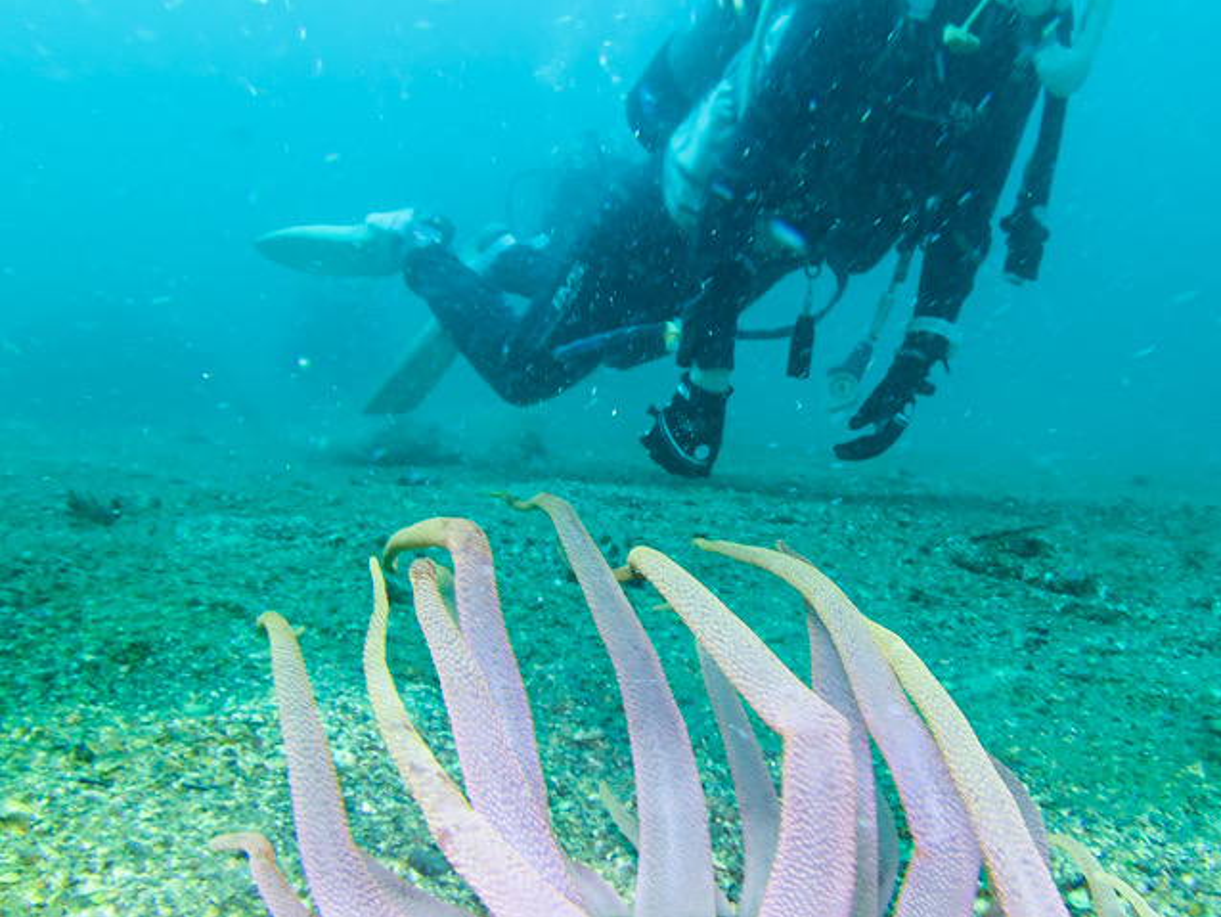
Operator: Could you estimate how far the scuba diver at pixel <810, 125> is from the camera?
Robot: 109.4 cm.
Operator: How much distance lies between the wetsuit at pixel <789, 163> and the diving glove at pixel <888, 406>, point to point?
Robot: 30.6 cm.
